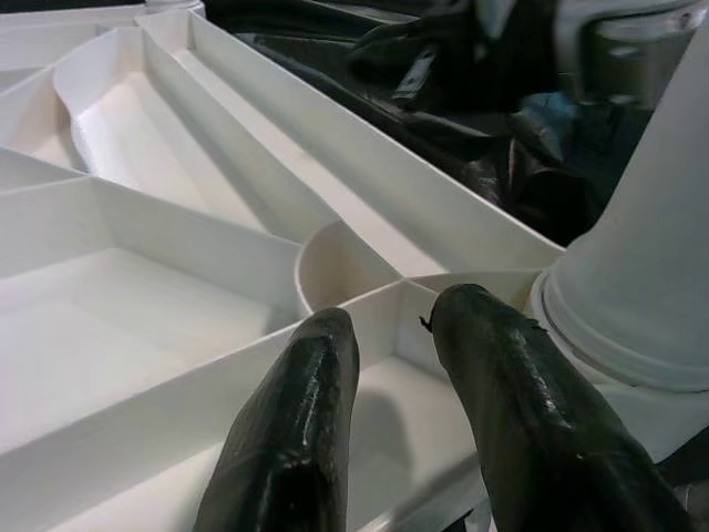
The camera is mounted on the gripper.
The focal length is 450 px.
<question>Depth to the spot at pixel x=476, y=348, please. Use centimeters. Format: JSON</question>
<answer>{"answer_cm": 7.8}</answer>
<question>Depth reading at the spot at pixel x=341, y=313, in centimeters? Format: JSON</question>
<answer>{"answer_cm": 9.3}</answer>
<question>In this picture, how far from the camera is the spot at pixel x=398, y=246, in centimeters? Format: JSON</question>
<answer>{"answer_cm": 19.1}</answer>
<question>hey which is further back, the spot at pixel x=413, y=61 or the spot at pixel x=640, y=155
Format: JSON</question>
<answer>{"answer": "spot at pixel x=413, y=61"}</answer>
<question>Depth to the spot at pixel x=218, y=468, please. Use centimeters. Format: JSON</question>
<answer>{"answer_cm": 6.2}</answer>
<question>Give me the range from the camera to the spot at pixel x=81, y=173. Use centimeters. Format: JSON</question>
<answer>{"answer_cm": 18.9}</answer>
<question>How far apart, point to point, are the spot at pixel x=81, y=173 and the spot at pixel x=398, y=246, in centimeters? Format: JSON</question>
<answer>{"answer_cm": 13.9}</answer>
<question>dist the spot at pixel x=476, y=348 to the spot at pixel x=218, y=468, in centimeters? Format: JSON</question>
<answer>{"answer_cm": 4.5}</answer>
